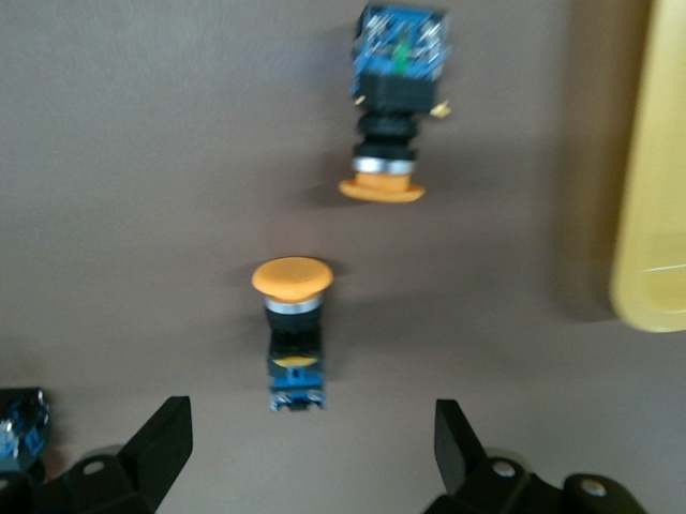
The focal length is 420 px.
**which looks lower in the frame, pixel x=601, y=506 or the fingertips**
Pixel x=601, y=506.

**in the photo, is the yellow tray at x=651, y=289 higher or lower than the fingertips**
Higher.

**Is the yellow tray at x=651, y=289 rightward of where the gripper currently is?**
Yes.

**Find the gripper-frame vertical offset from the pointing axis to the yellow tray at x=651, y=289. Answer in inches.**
1.4 in up.

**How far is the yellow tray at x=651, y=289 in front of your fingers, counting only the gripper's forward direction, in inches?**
2.6 in.

